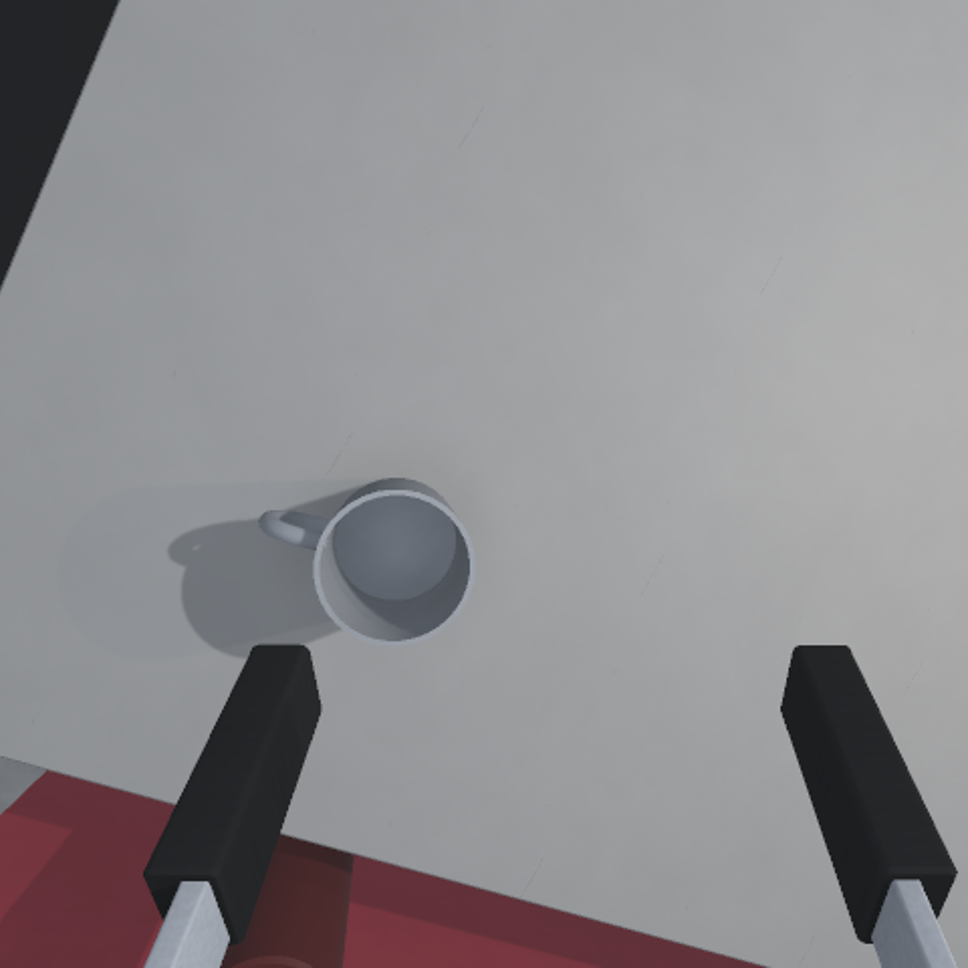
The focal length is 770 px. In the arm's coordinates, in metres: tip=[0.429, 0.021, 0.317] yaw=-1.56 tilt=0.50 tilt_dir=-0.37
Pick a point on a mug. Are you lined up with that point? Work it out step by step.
Mug: at (386, 561)
Spot straight below the gripper: (433, 489)
Error right in the image ≈ -0.032 m
Error up in the image ≈ -0.047 m
Image right, in the arm's axes = (cos(yaw), sin(yaw)) = (cos(-1.56), sin(-1.56)) = (0.011, -1.000)
Image up, in the arm's axes = (-sin(yaw), cos(yaw)) = (1.000, 0.011)
Move = error right × image right + error up × image up = -0.032 × (0.011, -1.000) + (-0.047) × (1.000, 0.011) = (-0.047, 0.031) m
New position = tip + move = (0.429, 0.021) + (-0.047, 0.031) = (0.382, 0.052) m
Length of the move = √((-0.047)² + 0.031²) = 0.056 m
Lined up (within 0.02 m)? 0.056 ≥ 0.02, so no
